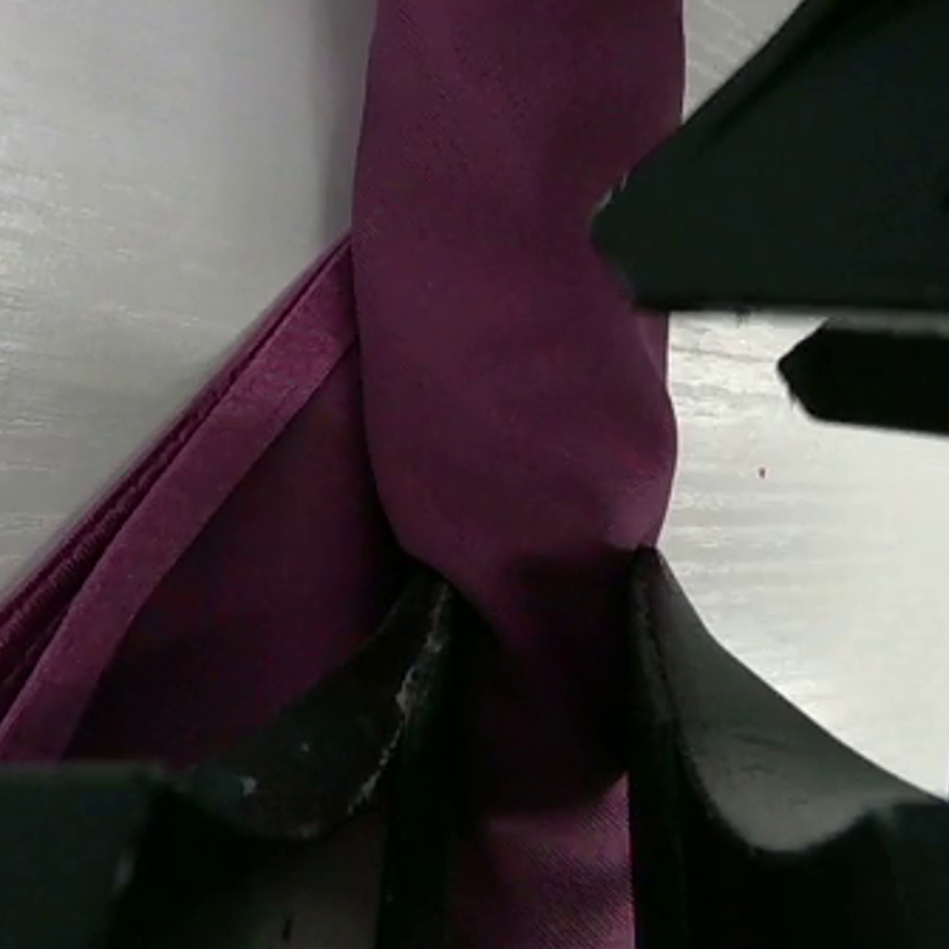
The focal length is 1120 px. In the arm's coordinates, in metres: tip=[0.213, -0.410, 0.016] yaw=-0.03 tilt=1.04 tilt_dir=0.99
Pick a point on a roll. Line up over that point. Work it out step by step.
Roll: pixel (511, 318)
Going straight down, the gripper lands at: (488, 564)
Offset right in the image ≈ -0.014 m, after correcting for the viewing angle (in raw pixels, the point is right of the landing spot)
Offset up in the image ≈ 0.034 m
Image right, in the arm's axes = (cos(yaw), sin(yaw)) = (cos(-0.03), sin(-0.03)) = (1.000, -0.030)
Image up, in the arm's axes = (-sin(yaw), cos(yaw)) = (0.030, 1.000)
Move = offset right × image right + offset up × image up = -0.014 × (1.000, -0.030) + 0.034 × (0.030, 1.000) = (-0.013, 0.034) m
New position = tip + move = (0.213, -0.410) + (-0.013, 0.034) = (0.200, -0.376) m
Length of the move = √((-0.013)² + 0.034²) = 0.036 m
Lined up before moving (within 0.02 m)? 0.036 ≥ 0.02, so no
